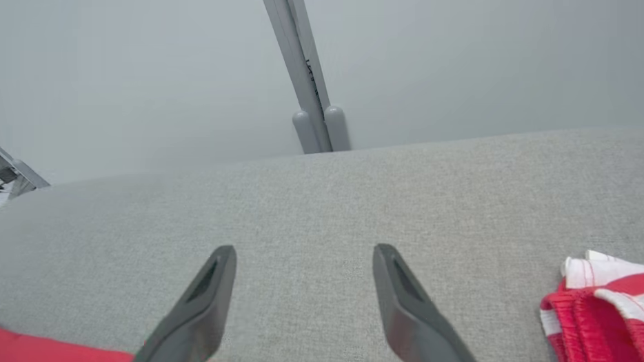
Let me know the depth of the point at <498, 111>.
a. 44.6 cm
b. 19.7 cm
c. 67.2 cm
d. 29.7 cm
Answer: c
Tell me the distance between the point at <240, 360> and the point at <114, 232>.
a. 5.6 cm
b. 26.5 cm
c. 57.8 cm
d. 12.2 cm
Answer: b
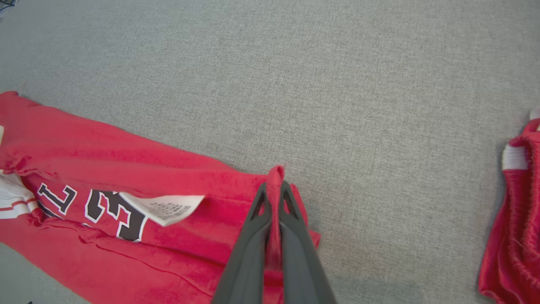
Let me know the depth of the point at <36, 191>.
a. 21.6 cm
b. 73.0 cm
c. 39.7 cm
d. 134.3 cm
Answer: a
Tell me the distance between the point at <355, 94> and the point at <36, 191>.
a. 34.0 cm
b. 18.0 cm
c. 9.5 cm
d. 64.4 cm
Answer: a
